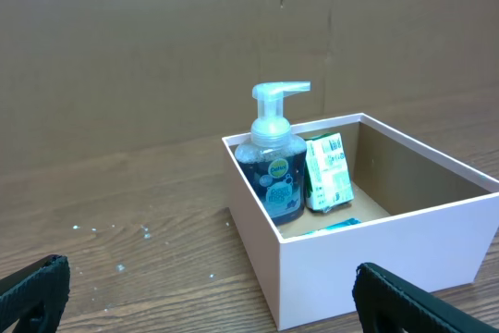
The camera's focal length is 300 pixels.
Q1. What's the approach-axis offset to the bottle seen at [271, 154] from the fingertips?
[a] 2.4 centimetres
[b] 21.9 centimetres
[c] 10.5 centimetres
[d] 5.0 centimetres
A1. b

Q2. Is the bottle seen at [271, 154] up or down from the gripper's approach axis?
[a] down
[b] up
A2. a

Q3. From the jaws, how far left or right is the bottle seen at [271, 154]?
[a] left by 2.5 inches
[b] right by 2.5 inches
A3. b

